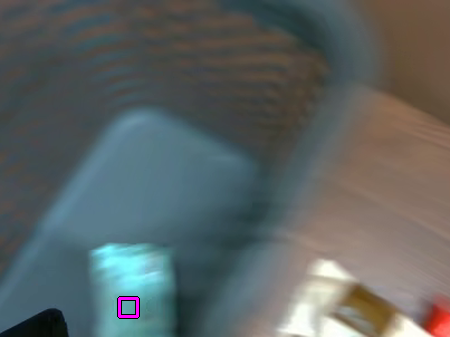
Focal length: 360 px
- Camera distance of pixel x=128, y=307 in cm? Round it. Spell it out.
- Forty-two centimetres
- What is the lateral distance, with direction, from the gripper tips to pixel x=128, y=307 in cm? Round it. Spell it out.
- Left: fourteen centimetres
